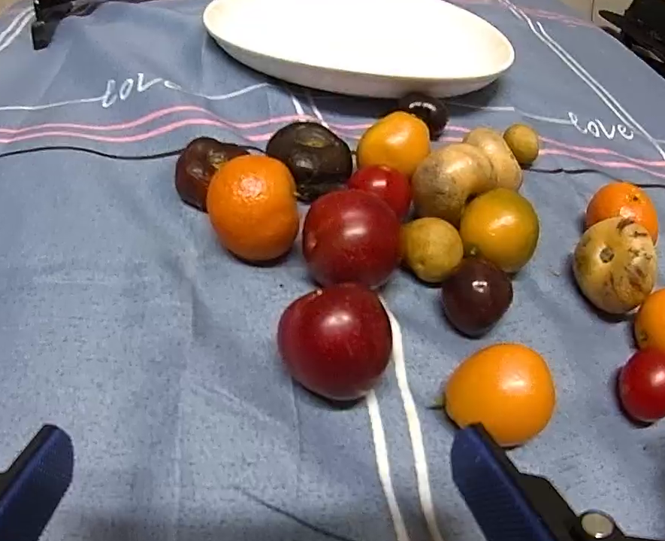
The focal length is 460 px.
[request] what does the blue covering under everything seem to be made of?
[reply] fabric
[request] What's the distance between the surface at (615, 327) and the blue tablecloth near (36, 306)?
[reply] 27.2 centimetres
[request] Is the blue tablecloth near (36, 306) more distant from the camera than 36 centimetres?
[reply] No
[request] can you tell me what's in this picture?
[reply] a bunch of fruit and some potato-like items are spread on a blue cloth near a white dish, with dark gripper fingers at the bottom edge.
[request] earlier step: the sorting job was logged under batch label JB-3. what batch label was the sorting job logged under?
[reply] it was logged under batch label JB-3.
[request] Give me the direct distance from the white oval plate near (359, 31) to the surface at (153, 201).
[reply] 27.9 centimetres
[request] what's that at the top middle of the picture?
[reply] a white oval dish
